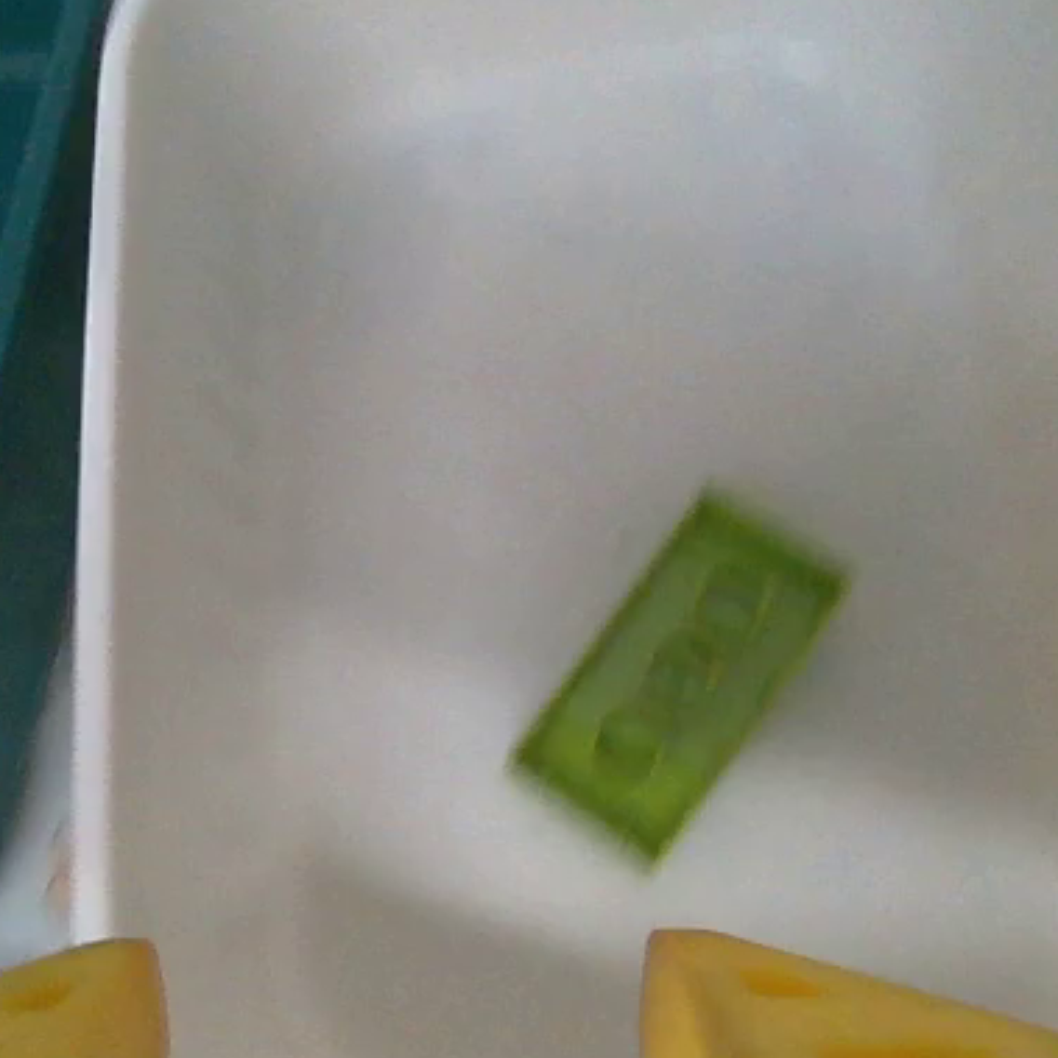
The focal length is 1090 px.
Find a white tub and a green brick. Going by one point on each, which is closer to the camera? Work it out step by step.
White tub: pixel (523, 224), depth ≈ 23.3 cm
Green brick: pixel (732, 601), depth ≈ 19.2 cm
Depths: 19.2 < 23.3
Closer to the camera: green brick
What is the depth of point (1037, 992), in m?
0.18
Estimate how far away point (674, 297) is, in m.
0.22
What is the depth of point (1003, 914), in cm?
18.5
